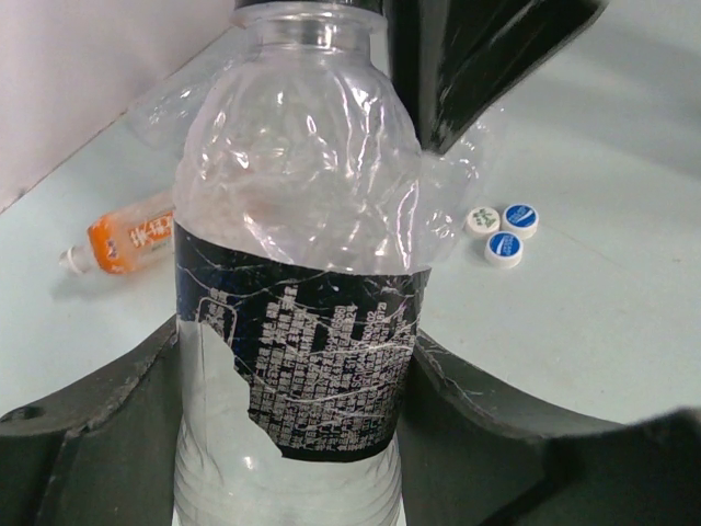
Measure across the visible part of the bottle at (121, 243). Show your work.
Physical span ≈ 6.1 cm
Edge pixels: (110, 213), (132, 270)
Apparent span = √((132 - 110)² + (270 - 213)²) = 61 px
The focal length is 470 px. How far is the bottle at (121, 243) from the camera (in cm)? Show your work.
Depth = focal length × physical span / apparent span = 470 × 6.1 / 61 = 47.0 cm
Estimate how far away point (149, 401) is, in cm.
9.0
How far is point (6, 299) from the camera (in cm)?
53.2
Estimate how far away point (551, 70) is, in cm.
50.5
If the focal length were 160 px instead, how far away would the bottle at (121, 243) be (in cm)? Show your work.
Depth = focal length × physical span / apparent span = 160 × 6.1 / 61 = 16.0 cm
